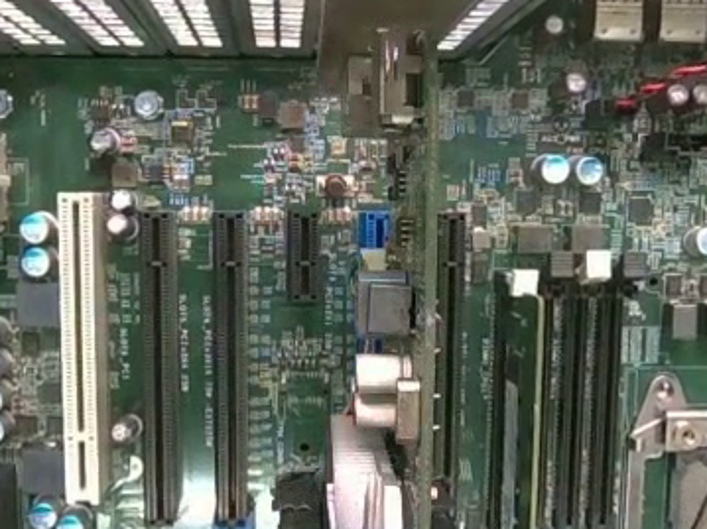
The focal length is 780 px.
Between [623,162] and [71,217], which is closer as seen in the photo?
[71,217]

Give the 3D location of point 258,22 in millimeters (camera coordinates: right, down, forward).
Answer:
(-22, -56, 179)

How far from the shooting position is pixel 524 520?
23.2 centimetres

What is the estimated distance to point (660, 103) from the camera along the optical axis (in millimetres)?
223

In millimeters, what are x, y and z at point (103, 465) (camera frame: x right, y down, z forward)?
(-71, 57, 214)

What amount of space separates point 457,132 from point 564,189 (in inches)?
1.39

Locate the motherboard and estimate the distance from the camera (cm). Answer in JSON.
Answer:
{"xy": [282, 172], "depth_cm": 22.1}

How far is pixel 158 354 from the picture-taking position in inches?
8.64

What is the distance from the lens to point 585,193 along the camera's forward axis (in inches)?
9.02

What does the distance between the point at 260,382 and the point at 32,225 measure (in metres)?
0.078

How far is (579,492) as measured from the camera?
23.4cm

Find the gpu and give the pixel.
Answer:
(383, 366)

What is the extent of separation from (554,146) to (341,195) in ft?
0.209

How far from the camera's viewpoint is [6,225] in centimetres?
21.4

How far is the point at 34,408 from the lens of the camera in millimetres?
219

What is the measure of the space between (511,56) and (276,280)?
93 millimetres

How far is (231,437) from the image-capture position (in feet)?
0.733
